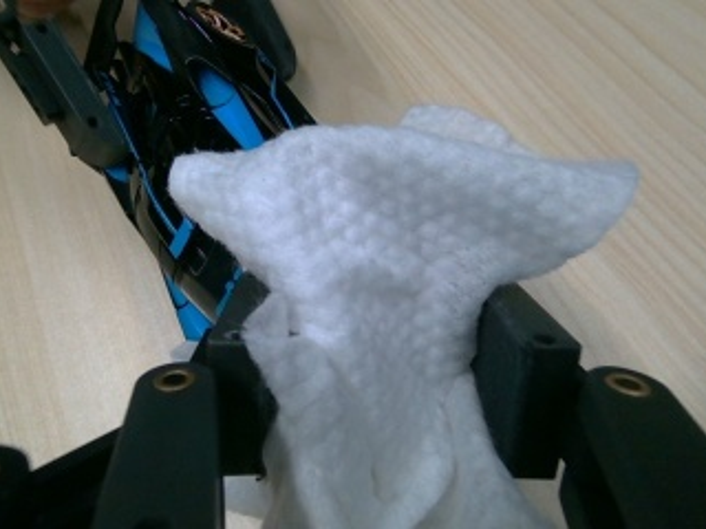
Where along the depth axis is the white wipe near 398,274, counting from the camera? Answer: 8.6 cm
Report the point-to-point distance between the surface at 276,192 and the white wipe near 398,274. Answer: 2.6 cm
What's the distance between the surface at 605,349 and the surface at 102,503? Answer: 14.5 cm
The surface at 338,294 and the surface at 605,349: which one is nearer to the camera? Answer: the surface at 338,294
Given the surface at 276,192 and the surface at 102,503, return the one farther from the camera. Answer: the surface at 276,192
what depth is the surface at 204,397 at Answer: 6.3 cm
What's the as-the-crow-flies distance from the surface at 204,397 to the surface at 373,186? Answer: 4.4 cm
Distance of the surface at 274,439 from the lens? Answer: 7.5 cm
